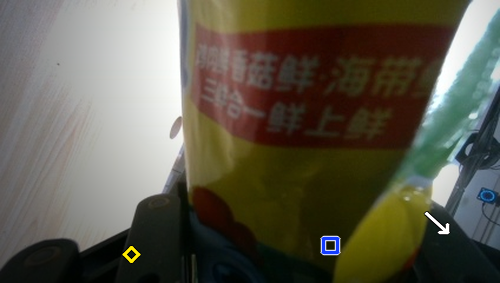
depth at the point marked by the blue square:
2 in
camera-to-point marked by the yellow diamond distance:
2 in
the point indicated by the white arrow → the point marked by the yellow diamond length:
3 in
